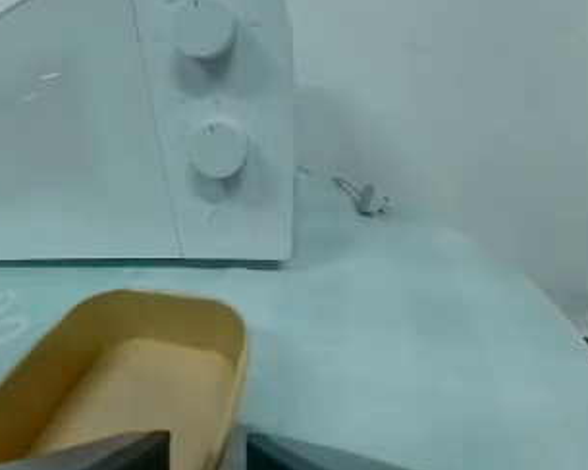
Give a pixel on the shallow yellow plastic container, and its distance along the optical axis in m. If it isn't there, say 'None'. (81, 391), 0.126 m
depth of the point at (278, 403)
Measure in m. 0.141
